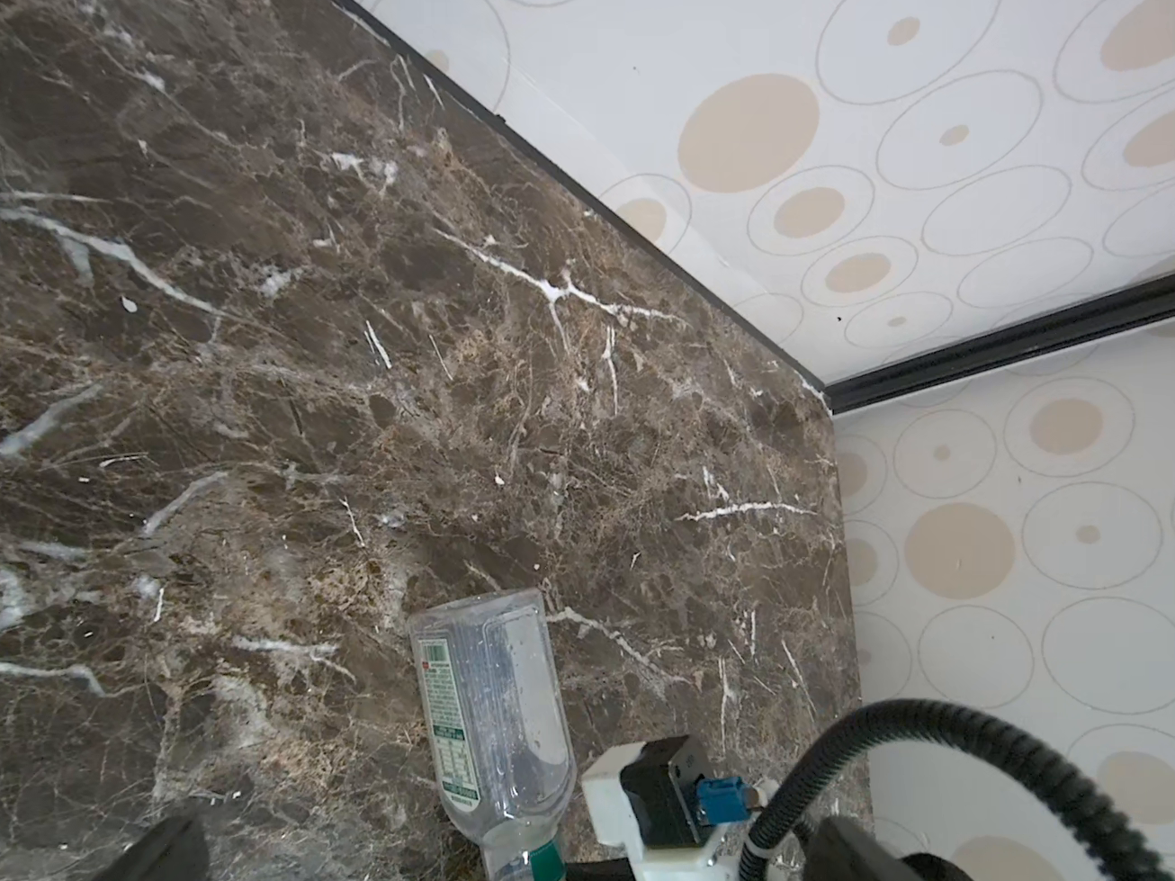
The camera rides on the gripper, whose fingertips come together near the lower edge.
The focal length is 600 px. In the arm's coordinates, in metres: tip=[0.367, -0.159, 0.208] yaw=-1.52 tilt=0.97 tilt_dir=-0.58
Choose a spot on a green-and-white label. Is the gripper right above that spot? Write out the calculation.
Green-and-white label: at (452, 755)
Going straight down, the gripper lands at: (166, 757)
Gap right in the picture: about 0.120 m
Gap up in the picture: about -0.005 m
Picture right, in the arm's axes = (cos(yaw), sin(yaw)) = (cos(-1.52), sin(-1.52)) = (0.051, -0.999)
Picture up, in the arm's axes = (-sin(yaw), cos(yaw)) = (0.999, 0.051)
Move = gap right * picture right + gap up * picture up = 0.120 * (0.051, -0.999) + (-0.005) * (0.999, 0.051) = (0.001, -0.120) m
New position = tip + move = (0.367, -0.159) + (0.001, -0.120) = (0.368, -0.279) m
Length of the move = sqrt(0.001^2 + (-0.120)^2) = 0.120 m
Lined up (within 0.02 m)? 0.120 >= 0.02, so no
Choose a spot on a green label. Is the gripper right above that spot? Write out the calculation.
Green label: at (542, 860)
Going straight down, the gripper lands at: (166, 757)
Gap right in the picture: about 0.159 m
Gap up in the picture: about -0.051 m
Picture right, in the arm's axes = (cos(yaw), sin(yaw)) = (cos(-1.52), sin(-1.52)) = (0.051, -0.999)
Picture up, in the arm's axes = (-sin(yaw), cos(yaw)) = (0.999, 0.051)
Move = gap right * picture right + gap up * picture up = 0.159 * (0.051, -0.999) + (-0.051) * (0.999, 0.051) = (-0.043, -0.161) m
New position = tip + move = (0.367, -0.159) + (-0.043, -0.161) = (0.324, -0.320) m
Length of the move = sqrt((-0.043)^2 + (-0.161)^2) = 0.167 m
Lined up (within 0.02 m)? 0.167 >= 0.02, so no
